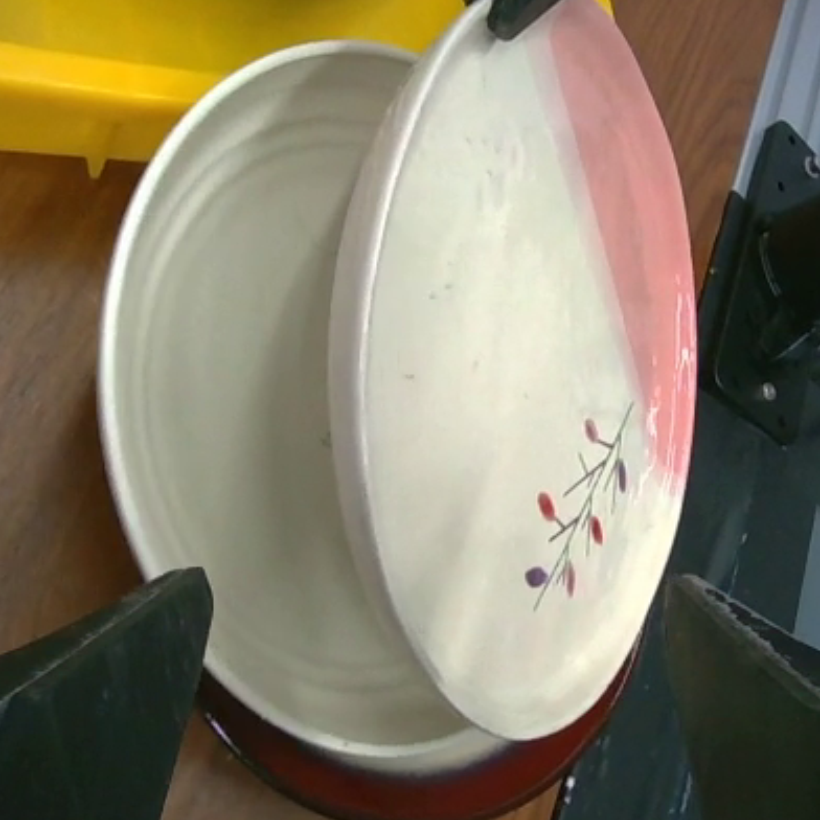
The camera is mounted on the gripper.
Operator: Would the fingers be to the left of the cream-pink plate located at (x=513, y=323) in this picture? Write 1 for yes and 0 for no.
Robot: 1
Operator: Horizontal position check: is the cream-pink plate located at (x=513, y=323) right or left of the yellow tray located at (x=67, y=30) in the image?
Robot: Right.
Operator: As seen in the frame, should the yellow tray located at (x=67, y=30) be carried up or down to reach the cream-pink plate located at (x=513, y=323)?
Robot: Down.
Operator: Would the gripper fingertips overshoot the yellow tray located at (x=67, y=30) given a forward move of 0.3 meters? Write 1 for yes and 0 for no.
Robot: 1
